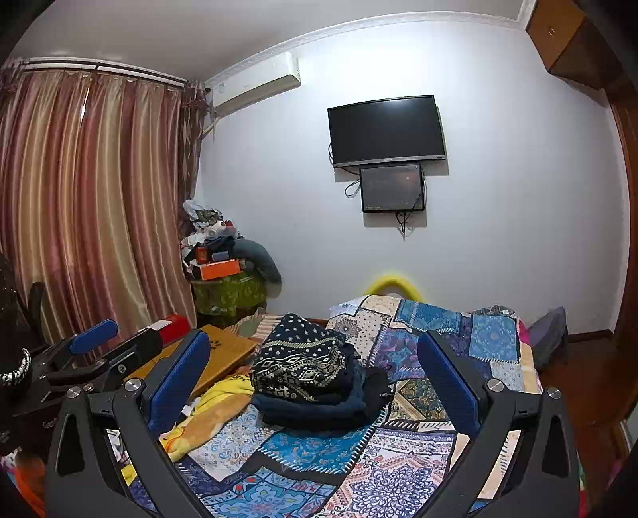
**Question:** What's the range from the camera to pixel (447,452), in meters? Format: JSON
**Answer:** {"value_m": 0.28}

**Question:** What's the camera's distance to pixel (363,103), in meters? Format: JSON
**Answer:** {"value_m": 1.32}

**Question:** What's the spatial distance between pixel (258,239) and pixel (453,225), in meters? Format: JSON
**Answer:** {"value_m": 1.44}

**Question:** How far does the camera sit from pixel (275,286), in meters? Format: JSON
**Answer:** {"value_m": 1.96}

